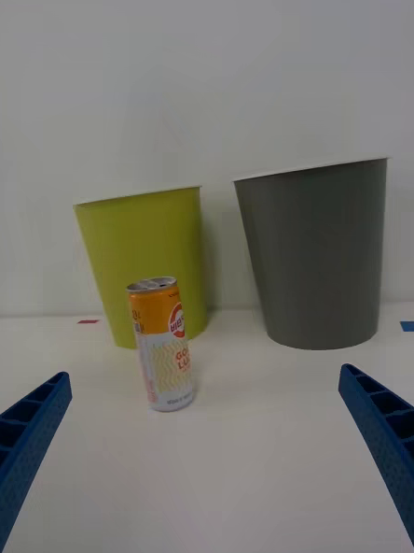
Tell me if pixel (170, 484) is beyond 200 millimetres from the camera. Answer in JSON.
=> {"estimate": true}
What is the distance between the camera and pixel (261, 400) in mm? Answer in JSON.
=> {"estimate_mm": 381}
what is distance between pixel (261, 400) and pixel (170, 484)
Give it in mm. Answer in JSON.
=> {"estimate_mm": 133}
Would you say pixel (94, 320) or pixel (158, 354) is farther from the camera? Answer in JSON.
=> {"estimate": "pixel (94, 320)"}
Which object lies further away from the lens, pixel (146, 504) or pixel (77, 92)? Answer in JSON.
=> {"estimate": "pixel (77, 92)"}
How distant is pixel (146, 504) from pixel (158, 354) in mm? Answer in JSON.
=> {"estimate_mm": 131}
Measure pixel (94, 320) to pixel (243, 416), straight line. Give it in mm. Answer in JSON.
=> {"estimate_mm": 461}
